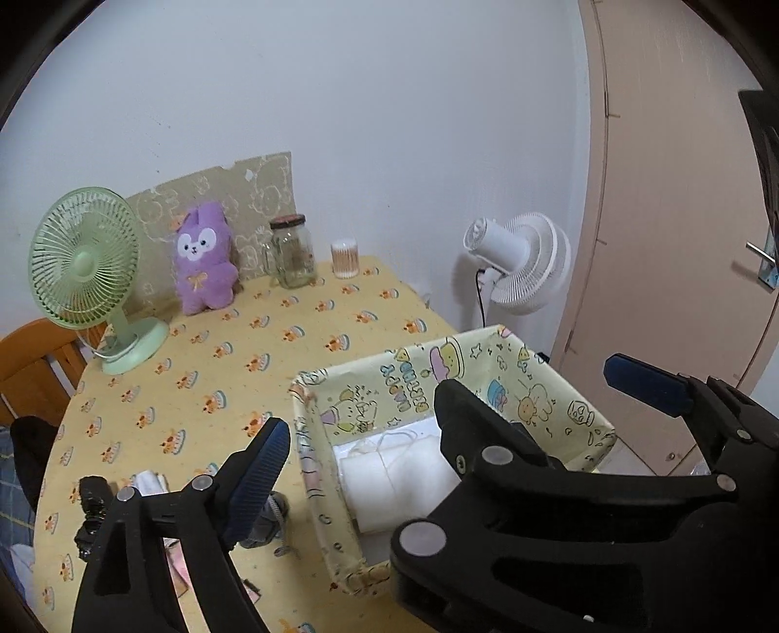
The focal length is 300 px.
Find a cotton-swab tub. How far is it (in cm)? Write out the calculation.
Pixel: (345, 257)
Edge pixels: (343, 240), (347, 278)
Size in pixels = sqrt((347 - 343)^2 + (278 - 240)^2) = 38 px
Real size: about 8.1 cm
Depth = focal length * real size / size in pixels = 300 * 8.1 / 38 = 63.9 cm
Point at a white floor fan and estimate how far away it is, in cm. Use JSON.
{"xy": [526, 263], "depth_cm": 69.4}
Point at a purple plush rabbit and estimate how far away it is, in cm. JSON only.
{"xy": [202, 263], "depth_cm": 48.6}
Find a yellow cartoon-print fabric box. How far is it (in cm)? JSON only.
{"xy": [487, 384], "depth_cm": 29.5}
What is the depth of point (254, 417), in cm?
31.4
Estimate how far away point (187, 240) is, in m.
0.475
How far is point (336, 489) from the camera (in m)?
0.187
